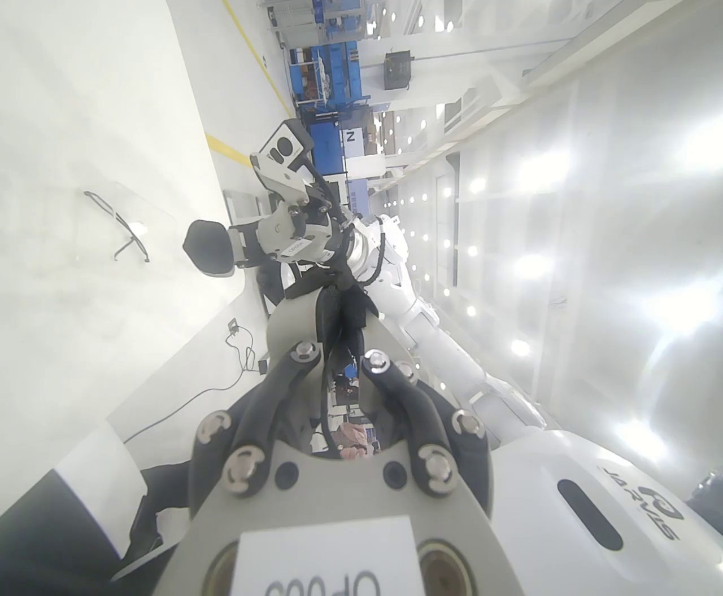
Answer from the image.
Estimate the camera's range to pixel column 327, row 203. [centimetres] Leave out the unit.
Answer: 25
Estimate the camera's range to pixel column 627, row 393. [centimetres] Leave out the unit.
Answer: 348
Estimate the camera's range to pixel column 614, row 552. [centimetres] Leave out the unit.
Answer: 26
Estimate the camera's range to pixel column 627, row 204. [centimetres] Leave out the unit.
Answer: 338
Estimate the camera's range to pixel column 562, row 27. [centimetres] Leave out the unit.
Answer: 394
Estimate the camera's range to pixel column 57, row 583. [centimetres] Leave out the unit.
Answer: 43
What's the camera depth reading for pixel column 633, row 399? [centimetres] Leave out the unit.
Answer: 343
